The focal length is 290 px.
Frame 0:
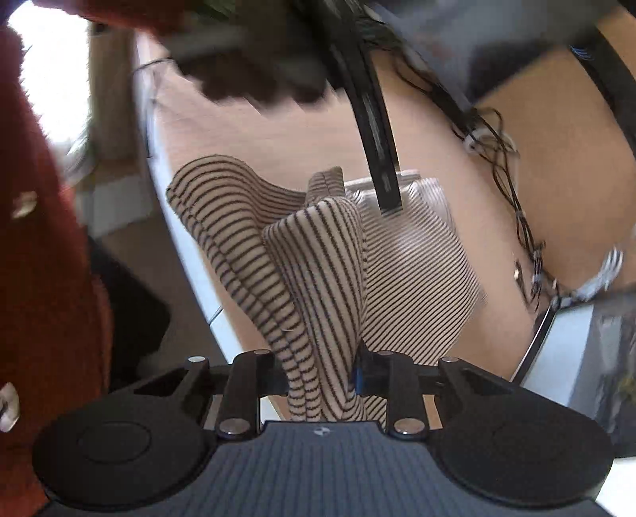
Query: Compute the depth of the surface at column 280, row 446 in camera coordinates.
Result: About 0.05 m.
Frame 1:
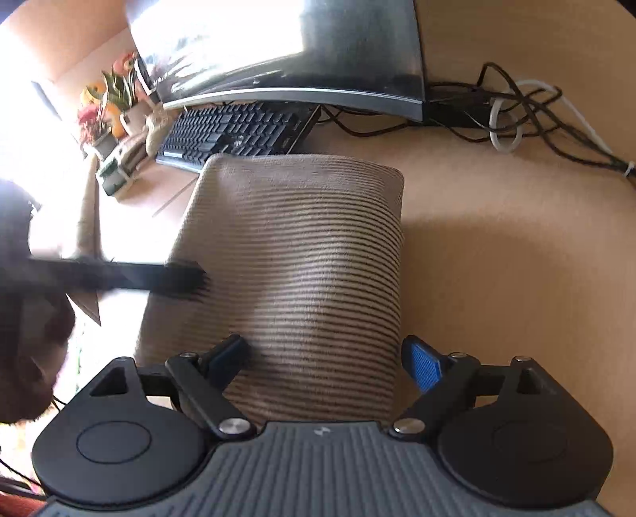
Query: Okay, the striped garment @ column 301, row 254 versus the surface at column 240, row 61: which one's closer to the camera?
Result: the striped garment @ column 301, row 254
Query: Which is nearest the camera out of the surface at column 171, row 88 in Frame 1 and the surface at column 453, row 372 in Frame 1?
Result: The surface at column 453, row 372 in Frame 1 is closest.
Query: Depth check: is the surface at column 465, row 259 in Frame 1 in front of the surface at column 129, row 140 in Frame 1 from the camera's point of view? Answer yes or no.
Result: yes
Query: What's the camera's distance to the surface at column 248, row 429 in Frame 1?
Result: 0.06 m from the camera.
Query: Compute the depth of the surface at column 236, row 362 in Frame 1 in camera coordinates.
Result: Roughly 0.11 m from the viewpoint.
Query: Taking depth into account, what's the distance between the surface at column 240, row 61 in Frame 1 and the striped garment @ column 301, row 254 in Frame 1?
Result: Somewhere around 0.29 m.
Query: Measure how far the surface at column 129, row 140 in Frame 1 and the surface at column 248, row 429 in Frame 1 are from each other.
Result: ~0.87 m
